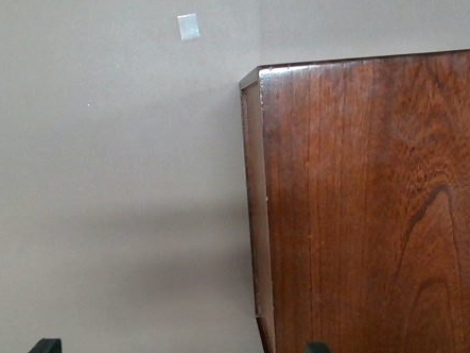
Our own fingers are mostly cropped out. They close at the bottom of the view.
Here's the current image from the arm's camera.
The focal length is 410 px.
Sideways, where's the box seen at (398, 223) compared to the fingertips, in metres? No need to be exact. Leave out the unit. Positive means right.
+0.18
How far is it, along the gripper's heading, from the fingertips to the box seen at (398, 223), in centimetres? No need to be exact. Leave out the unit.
20
